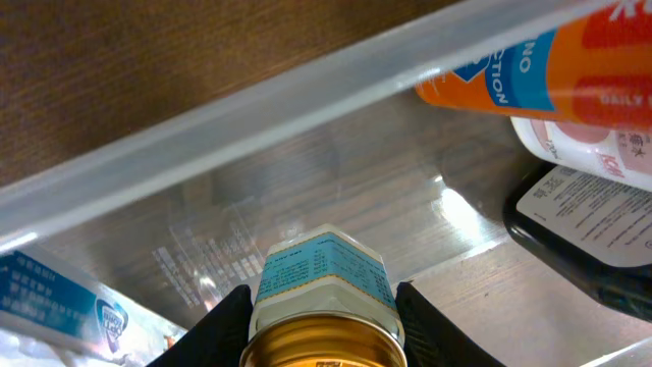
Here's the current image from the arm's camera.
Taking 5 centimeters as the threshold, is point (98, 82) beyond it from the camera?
yes
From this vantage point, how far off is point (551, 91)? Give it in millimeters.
around 67 millimeters
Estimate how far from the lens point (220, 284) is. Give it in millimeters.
around 156 millimeters
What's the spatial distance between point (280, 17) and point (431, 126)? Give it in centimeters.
around 7.7 centimeters
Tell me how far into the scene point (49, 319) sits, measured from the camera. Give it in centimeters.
around 8.0 centimeters
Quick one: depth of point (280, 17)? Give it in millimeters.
around 123 millimeters
